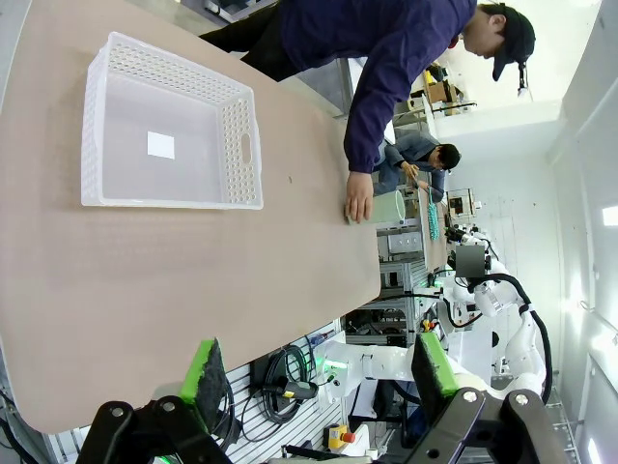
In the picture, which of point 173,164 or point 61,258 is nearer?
point 61,258

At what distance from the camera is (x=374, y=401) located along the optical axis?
7.546 feet

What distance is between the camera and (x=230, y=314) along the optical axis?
22.31 inches

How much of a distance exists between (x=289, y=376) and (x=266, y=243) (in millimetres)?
467

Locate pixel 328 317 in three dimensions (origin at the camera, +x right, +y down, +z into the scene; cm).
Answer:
(5.1, 20.3, 86.6)

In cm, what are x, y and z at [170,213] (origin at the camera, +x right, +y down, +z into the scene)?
(-20.1, -3.4, 48.1)

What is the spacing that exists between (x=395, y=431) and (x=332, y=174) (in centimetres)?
314.8

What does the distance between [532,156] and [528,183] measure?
36.9 centimetres

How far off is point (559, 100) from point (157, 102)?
438.1 cm

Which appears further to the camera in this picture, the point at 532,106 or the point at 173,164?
the point at 532,106

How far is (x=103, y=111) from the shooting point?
320 mm

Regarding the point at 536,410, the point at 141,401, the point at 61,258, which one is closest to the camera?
the point at 536,410

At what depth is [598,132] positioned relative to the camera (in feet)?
7.94

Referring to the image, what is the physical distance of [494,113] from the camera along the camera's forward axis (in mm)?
3489

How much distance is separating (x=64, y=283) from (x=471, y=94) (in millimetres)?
4370

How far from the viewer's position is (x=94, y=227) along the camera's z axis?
370 mm

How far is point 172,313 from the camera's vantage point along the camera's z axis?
46.4 cm

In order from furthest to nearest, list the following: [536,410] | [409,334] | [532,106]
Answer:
[532,106] > [409,334] > [536,410]

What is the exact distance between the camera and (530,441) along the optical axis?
73 millimetres

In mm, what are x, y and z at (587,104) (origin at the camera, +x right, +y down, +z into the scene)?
(2781, -1313, 2507)

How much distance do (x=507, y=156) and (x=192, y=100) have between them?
15.073ft

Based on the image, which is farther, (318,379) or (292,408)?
(318,379)

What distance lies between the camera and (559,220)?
12.138 feet
